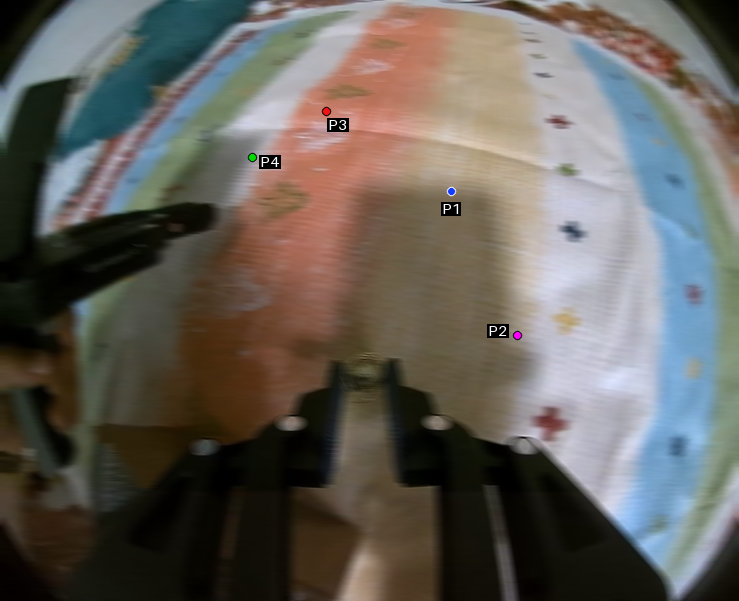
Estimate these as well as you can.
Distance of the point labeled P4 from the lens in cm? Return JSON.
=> {"result_cm": 20.4}
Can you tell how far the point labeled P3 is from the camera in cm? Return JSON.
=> {"result_cm": 20.7}
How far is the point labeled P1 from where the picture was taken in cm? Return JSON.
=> {"result_cm": 16.4}
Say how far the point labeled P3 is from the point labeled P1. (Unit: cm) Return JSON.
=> {"result_cm": 13.9}
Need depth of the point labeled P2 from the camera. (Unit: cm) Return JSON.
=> {"result_cm": 13.3}
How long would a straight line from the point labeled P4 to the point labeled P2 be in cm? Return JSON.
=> {"result_cm": 23.6}
